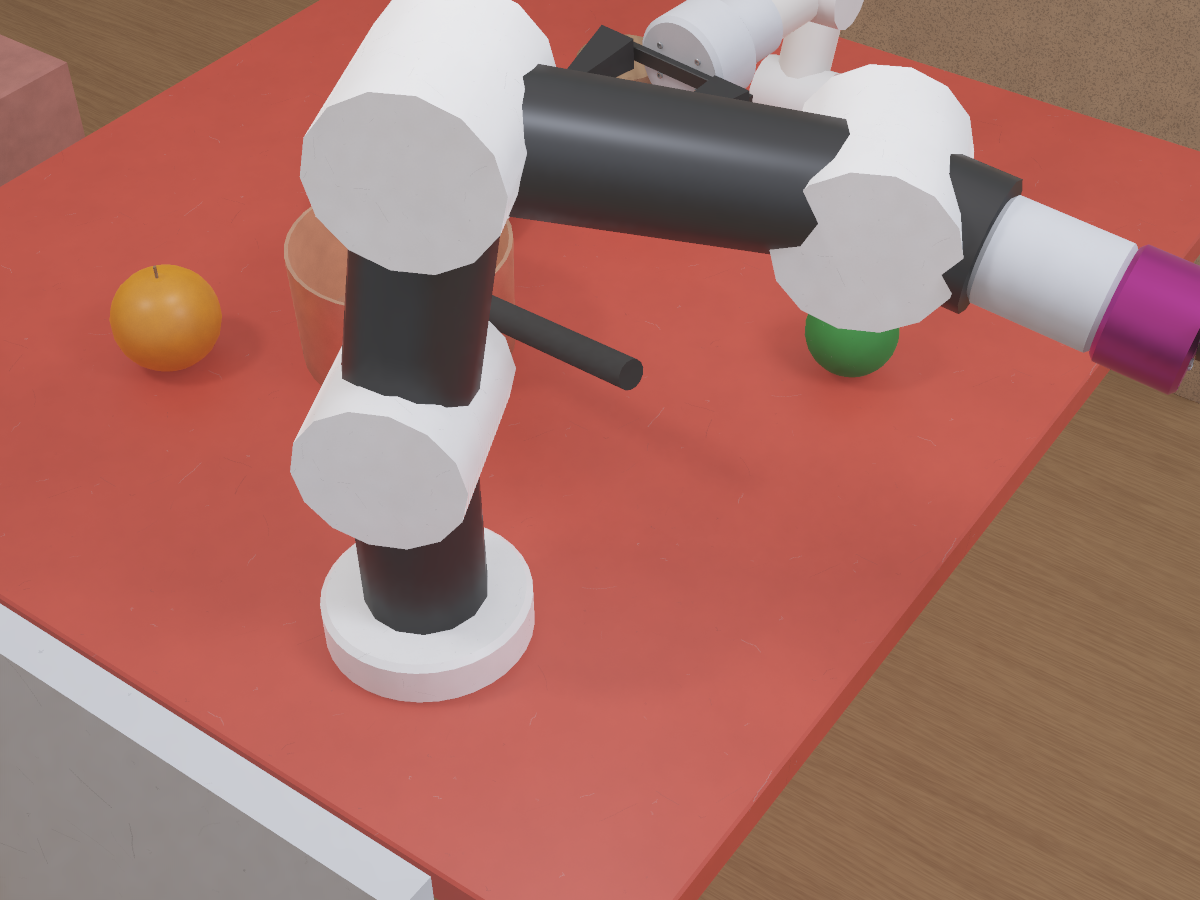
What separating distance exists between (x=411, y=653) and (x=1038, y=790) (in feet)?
3.557

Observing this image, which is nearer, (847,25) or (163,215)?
(847,25)

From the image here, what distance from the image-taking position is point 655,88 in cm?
90.0

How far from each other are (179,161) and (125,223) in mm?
100

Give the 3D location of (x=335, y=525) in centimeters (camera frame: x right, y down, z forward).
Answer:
(-15.3, 4.4, 100.8)

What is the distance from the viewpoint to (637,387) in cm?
131.4

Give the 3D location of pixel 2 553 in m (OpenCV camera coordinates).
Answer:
(-0.408, 0.071, 1.192)

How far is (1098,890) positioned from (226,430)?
1.087 m

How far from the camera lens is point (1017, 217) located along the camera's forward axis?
922mm

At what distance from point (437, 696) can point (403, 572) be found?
87 mm

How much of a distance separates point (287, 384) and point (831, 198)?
1.807ft

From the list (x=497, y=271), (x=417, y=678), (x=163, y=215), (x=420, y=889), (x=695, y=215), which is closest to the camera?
(x=420, y=889)

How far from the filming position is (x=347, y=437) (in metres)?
0.959

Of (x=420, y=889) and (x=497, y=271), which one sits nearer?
(x=420, y=889)

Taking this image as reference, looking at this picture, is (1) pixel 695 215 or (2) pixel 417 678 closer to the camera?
(1) pixel 695 215

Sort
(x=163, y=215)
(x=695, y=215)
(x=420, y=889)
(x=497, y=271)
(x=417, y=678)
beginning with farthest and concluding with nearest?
(x=163, y=215), (x=497, y=271), (x=417, y=678), (x=695, y=215), (x=420, y=889)

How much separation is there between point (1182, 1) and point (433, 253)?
60.40 inches

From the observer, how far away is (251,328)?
137.4cm

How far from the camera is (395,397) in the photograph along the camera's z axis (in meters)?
0.954

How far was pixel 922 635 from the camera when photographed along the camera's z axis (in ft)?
6.925

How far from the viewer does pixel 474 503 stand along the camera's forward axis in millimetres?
1046

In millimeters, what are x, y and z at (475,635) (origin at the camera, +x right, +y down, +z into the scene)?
(-77, 115, 1084)

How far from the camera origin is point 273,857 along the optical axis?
2.342ft
